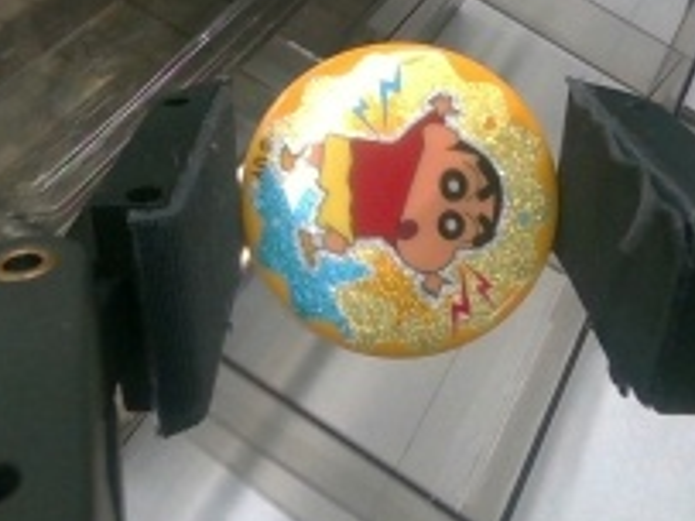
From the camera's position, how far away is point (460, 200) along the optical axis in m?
0.09

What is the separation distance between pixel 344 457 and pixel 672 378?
0.05 metres

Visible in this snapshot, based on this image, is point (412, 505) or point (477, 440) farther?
point (477, 440)

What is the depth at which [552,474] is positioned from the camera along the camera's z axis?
0.22 metres

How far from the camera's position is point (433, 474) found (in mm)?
211

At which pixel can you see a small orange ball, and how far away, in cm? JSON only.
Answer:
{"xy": [402, 203], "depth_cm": 9.1}

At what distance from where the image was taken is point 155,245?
7.3cm

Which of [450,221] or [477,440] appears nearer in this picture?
[450,221]

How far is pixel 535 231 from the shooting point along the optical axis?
9.4cm

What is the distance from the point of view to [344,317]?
92mm

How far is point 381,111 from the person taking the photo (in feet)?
0.30

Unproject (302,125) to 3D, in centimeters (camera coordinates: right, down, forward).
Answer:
(-0.6, -1.7, 9.3)

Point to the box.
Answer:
(49, 25)

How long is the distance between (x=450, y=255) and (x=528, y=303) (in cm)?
16.3

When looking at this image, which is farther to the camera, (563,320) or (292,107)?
(563,320)

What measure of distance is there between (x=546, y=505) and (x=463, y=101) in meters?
0.15

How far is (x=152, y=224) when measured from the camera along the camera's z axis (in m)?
0.07

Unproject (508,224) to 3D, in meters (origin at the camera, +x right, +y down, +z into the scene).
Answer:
(0.020, -0.005, 0.092)

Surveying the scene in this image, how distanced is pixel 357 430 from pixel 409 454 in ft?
0.05
